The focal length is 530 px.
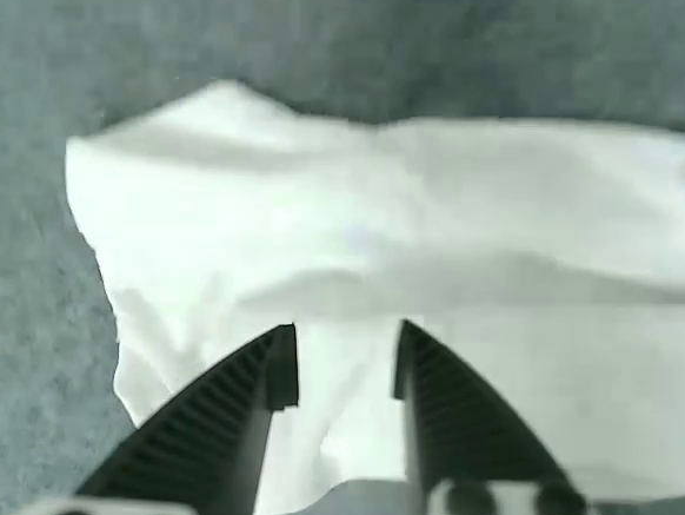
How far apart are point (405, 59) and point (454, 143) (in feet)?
0.13

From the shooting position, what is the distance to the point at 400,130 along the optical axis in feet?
0.74

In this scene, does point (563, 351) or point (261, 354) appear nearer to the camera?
point (261, 354)

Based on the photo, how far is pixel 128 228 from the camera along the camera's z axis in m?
0.24

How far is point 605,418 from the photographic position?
230 millimetres

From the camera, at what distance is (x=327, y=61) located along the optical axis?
0.737 feet

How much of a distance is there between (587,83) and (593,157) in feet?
0.10

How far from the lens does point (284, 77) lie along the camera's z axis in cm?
22.6

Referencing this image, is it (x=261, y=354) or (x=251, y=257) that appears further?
(x=251, y=257)

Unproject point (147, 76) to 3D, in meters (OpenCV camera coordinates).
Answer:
(-0.085, -0.080, 0.231)

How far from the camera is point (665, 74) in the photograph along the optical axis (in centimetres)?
21.5

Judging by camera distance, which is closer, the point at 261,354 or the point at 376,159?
the point at 261,354

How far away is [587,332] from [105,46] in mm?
242

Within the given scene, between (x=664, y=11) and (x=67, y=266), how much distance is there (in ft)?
0.90

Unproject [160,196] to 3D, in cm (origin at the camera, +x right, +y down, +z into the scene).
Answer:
(-8.1, -2.7, 23.5)

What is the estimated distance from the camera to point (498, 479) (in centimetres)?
8.1

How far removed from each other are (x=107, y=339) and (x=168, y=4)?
0.15 m

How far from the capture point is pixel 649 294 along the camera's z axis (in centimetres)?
22.5

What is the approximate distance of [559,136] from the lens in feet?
0.72

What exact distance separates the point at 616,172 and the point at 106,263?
0.732 feet

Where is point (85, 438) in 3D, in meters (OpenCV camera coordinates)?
(-0.122, 0.086, 0.251)
